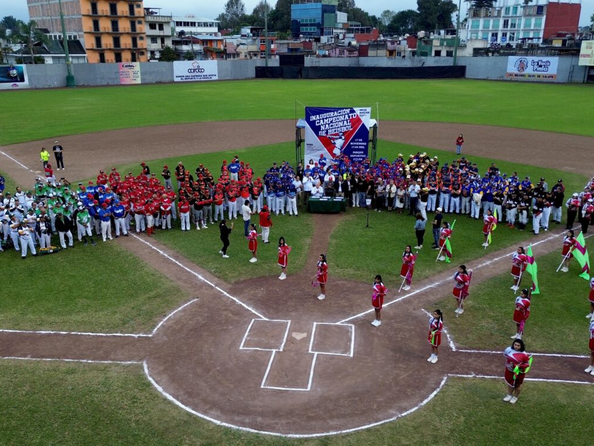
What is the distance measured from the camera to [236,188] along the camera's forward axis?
22.9 meters

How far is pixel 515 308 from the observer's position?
13706mm

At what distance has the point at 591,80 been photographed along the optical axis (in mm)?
69694

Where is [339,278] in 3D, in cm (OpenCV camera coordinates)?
(142, 187, 1714)

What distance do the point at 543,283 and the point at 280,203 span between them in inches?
468

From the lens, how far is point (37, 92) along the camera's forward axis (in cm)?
6631

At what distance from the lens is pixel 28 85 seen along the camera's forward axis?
69497 mm

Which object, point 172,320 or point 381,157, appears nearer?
point 172,320

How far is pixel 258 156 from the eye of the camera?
3393cm

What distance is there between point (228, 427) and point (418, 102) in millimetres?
52582

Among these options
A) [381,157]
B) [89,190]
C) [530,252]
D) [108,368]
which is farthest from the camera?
[381,157]

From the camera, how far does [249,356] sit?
41.5ft

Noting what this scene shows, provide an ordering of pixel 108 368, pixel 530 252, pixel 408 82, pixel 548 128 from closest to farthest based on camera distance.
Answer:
pixel 108 368 < pixel 530 252 < pixel 548 128 < pixel 408 82

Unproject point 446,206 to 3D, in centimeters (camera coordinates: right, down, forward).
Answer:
(701, -79, 2379)

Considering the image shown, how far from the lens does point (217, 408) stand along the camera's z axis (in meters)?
10.8

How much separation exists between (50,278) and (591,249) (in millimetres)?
19952

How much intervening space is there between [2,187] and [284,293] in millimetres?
17672

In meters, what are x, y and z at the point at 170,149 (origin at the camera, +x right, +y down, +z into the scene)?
(-9.08, -5.31, 36.39)

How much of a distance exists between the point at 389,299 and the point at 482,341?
3.19 m

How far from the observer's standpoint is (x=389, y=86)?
7352 cm

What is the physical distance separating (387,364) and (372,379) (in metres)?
0.78

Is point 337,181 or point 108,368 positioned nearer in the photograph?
point 108,368

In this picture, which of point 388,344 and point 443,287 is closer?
point 388,344
